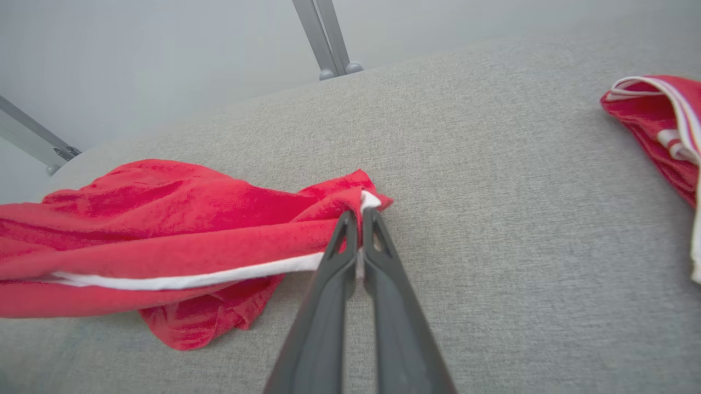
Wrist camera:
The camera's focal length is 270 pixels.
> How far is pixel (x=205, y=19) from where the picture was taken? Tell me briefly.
The depth is 0.573 m.
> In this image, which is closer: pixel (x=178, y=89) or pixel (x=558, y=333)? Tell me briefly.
I'd say pixel (x=558, y=333).
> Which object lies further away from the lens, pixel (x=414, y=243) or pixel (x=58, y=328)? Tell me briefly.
Pixel (x=58, y=328) is deeper.
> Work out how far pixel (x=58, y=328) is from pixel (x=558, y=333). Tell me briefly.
Looks like 0.397 m.
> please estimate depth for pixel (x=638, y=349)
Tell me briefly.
0.124 m, roughly.
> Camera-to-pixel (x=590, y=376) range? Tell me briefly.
Depth: 0.125 m.
